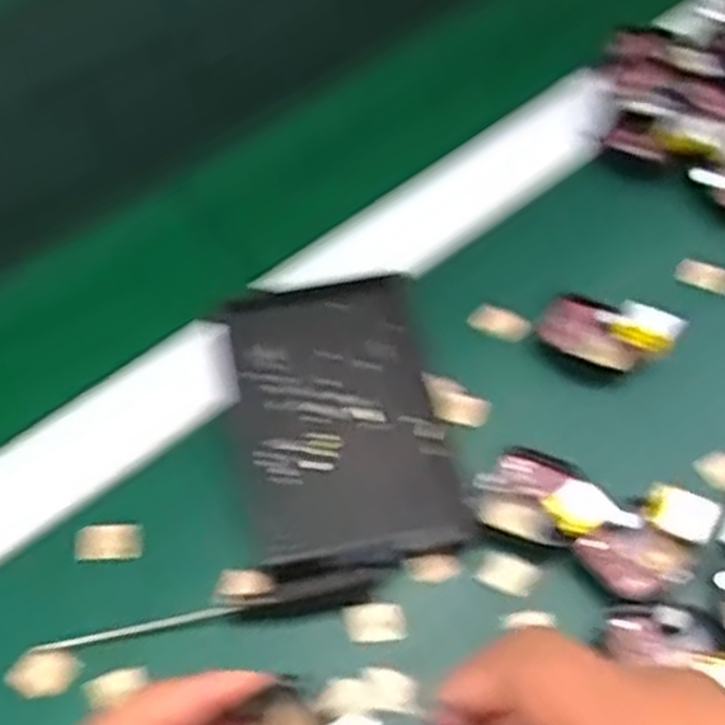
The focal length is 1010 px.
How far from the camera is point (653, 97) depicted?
55.7 cm

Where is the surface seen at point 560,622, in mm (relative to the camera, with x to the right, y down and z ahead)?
(79, 104, 401)

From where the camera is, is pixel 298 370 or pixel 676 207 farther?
pixel 676 207

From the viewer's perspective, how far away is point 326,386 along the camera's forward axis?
0.448 m

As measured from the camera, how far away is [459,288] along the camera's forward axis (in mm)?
487

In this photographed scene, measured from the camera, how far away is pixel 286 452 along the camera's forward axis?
16.73 inches

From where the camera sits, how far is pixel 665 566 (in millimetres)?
404

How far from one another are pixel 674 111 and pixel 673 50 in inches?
2.07

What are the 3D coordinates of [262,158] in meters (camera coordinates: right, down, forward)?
(-0.112, -0.227, 1.142)

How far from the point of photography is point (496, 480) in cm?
42.7

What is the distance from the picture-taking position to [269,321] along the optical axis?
46.8cm

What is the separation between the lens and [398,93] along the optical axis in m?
1.051

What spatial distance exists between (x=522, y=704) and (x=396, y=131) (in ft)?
2.811

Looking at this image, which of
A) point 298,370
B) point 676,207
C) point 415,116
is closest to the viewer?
point 298,370

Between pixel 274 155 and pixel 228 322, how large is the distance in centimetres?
70.8

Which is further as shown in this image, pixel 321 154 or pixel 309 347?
pixel 321 154

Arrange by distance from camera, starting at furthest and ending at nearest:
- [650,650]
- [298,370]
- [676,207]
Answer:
[676,207] > [298,370] > [650,650]

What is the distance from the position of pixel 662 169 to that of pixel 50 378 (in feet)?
1.779

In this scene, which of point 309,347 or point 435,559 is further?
point 309,347

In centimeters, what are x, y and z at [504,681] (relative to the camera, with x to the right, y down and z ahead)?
(4.0, 8.9, 27.8)

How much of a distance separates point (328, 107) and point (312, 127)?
30mm

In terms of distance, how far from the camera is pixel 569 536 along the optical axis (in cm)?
41.0

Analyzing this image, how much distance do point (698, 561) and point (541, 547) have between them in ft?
0.206
